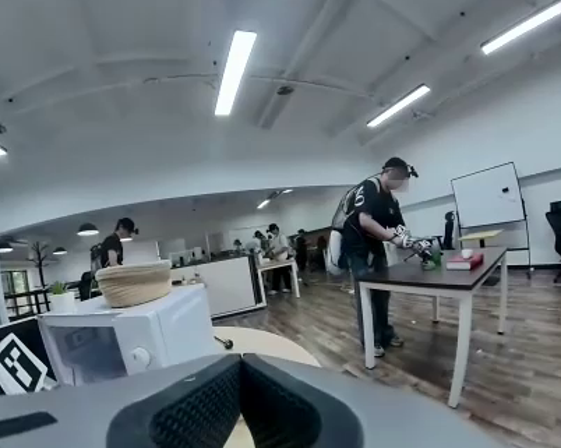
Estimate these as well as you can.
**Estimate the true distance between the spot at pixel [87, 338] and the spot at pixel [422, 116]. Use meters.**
~5.42 m

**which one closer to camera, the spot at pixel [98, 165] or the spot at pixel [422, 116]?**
The spot at pixel [98, 165].

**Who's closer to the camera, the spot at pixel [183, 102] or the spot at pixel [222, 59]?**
Looks like the spot at pixel [222, 59].

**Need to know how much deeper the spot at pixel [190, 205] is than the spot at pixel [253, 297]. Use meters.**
The gap is 1.45 m.

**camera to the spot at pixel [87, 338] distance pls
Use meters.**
It's 0.46 m away.

